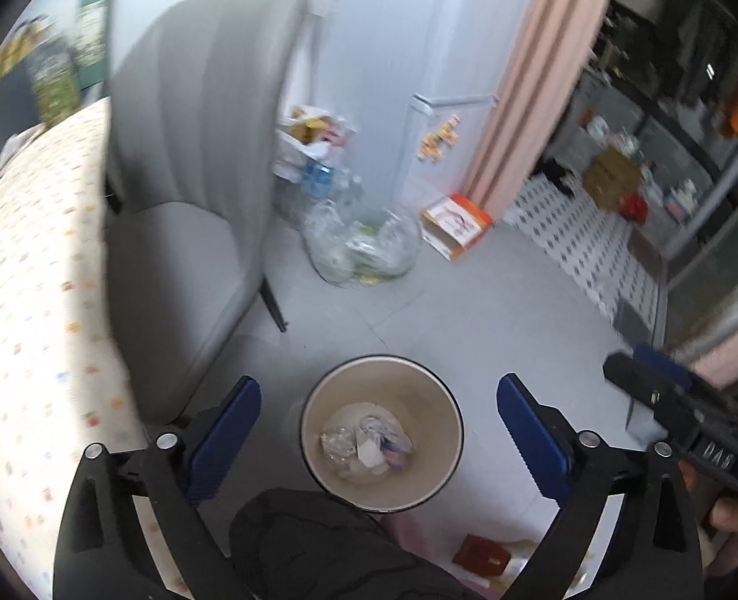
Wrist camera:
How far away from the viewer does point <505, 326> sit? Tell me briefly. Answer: Maybe 104.0 cm.
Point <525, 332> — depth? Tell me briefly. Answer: 103.8 cm or so.
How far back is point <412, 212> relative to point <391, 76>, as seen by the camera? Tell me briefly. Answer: 40.2 cm farther.
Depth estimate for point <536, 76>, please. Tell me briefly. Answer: Around 70.5 cm.
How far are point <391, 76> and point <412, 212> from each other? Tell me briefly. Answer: The distance is about 51.9 cm.
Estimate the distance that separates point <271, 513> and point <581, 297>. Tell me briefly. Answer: Around 148.6 cm, point to point.
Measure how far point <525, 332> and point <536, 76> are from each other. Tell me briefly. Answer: Around 95.6 cm.
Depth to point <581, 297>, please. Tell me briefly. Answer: Its depth is about 118.9 cm.
